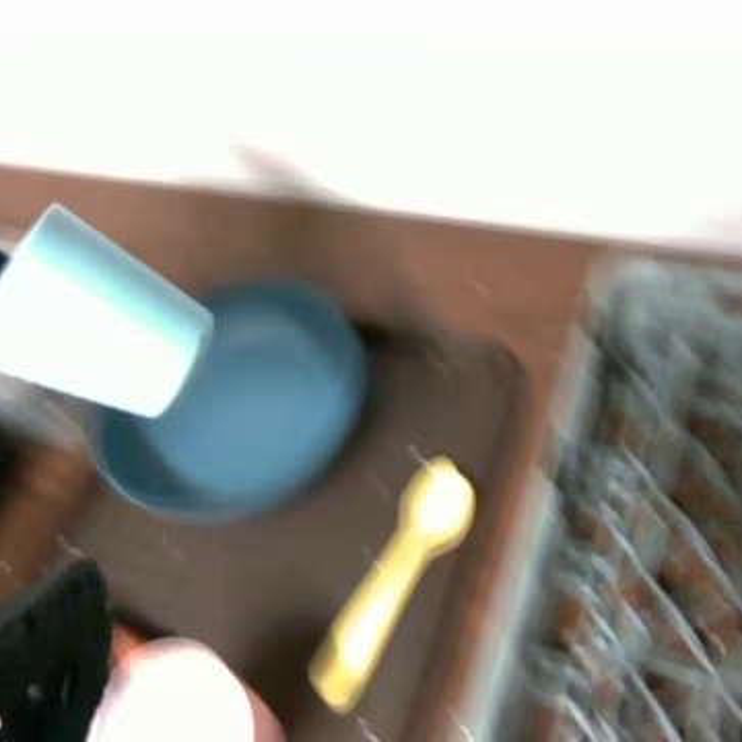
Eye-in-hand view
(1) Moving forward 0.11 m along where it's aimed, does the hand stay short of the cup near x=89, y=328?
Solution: Yes
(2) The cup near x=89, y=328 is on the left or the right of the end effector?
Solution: Going by the photo, left.
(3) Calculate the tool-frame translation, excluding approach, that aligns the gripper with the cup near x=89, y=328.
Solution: Move 0.147 m left and 0.036 m down.
